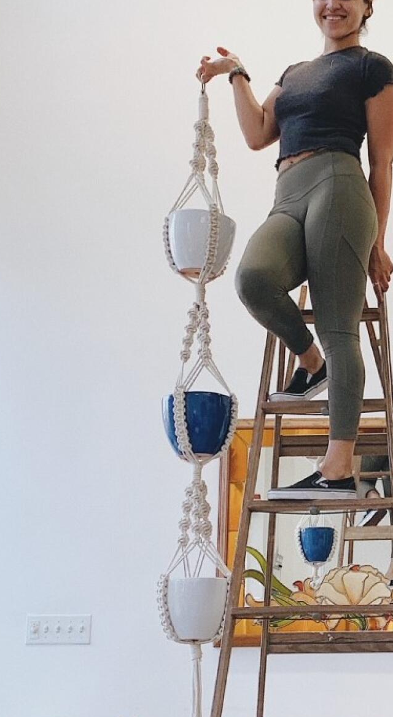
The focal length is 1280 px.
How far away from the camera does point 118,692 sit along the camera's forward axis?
4.71m

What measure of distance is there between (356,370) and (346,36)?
2.67 ft

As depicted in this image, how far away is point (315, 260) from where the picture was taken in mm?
2805

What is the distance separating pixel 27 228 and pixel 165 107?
0.75 m

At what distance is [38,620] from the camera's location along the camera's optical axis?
4800mm

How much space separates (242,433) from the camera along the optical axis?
4.97 m

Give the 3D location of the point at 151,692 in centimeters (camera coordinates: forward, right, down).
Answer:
(470, -17, 124)

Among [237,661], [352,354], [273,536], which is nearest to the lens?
[352,354]

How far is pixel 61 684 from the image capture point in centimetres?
474

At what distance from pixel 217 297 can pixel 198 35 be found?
1.11 m

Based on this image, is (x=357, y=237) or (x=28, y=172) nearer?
(x=357, y=237)

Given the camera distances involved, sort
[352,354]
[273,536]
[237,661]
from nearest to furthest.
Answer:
1. [352,354]
2. [273,536]
3. [237,661]

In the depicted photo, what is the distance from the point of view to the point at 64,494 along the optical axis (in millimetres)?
4926

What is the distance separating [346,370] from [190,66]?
2.84 meters

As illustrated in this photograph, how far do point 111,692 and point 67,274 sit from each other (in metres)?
1.66

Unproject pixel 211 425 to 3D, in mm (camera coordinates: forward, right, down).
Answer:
(2913, 34, 153)

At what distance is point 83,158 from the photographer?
529cm

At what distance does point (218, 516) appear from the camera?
4867mm

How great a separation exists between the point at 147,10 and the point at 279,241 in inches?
113

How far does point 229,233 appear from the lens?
9.85ft

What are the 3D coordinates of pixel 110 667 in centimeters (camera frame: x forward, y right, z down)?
(474, -32, 116)

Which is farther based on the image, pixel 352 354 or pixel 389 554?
pixel 389 554

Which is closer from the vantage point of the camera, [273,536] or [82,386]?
[273,536]
